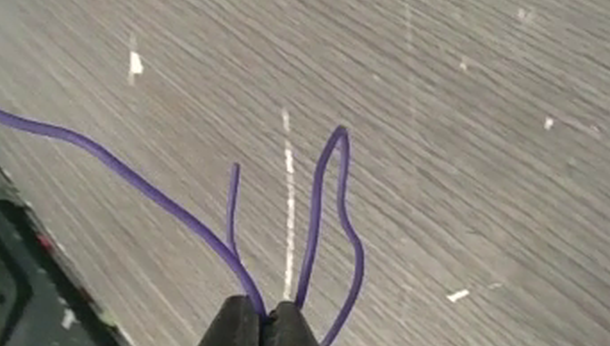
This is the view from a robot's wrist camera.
What distance is the spot at (396, 141) from the camera at?
25.8 cm.
What is the depth value of the spot at (175, 270)?
32.1 cm.
How far is the spot at (245, 220) located from the spot at (396, 141)?
7.3 cm.
Say whether the spot at (245, 220) sits closer to the lens than the spot at (457, 93) does.
No.
Guess how far the spot at (582, 197) is from the lens.
21.7 cm.
